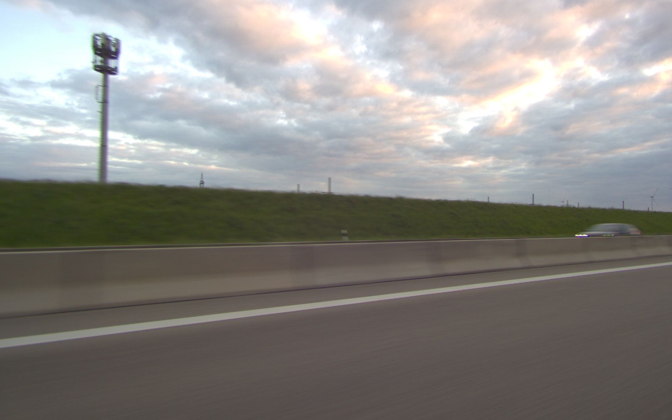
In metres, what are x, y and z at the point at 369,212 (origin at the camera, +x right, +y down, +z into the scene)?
(3.48, 0.21, 37.02)

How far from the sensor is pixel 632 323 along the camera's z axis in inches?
205

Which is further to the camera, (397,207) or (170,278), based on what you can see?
(397,207)

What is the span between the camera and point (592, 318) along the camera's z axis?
546 cm

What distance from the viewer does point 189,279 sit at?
612 centimetres

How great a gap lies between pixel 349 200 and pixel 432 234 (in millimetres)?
9164

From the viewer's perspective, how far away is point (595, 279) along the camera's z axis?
8944mm

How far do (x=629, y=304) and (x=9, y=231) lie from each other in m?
28.5

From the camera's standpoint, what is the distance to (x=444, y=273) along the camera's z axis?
28.7 ft

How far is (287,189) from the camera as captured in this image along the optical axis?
36.0 m

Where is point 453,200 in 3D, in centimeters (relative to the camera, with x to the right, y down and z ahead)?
(1530, -117, 4705)

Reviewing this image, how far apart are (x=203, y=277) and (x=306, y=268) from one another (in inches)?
75.4

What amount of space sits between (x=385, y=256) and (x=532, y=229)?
45.1 metres

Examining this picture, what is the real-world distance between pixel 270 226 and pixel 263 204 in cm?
363

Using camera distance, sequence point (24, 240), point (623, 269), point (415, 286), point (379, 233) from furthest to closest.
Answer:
point (379, 233) > point (24, 240) > point (623, 269) > point (415, 286)

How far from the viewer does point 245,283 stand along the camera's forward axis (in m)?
6.53

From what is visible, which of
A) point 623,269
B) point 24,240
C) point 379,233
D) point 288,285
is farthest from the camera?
point 379,233

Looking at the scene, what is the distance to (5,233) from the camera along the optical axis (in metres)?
21.4

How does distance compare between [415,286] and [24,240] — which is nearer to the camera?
[415,286]

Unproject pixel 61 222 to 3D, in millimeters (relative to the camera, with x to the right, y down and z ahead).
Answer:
(-17231, 785, 23279)

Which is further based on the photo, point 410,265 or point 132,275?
point 410,265

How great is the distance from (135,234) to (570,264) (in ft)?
80.2

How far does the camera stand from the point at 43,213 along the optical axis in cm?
2362
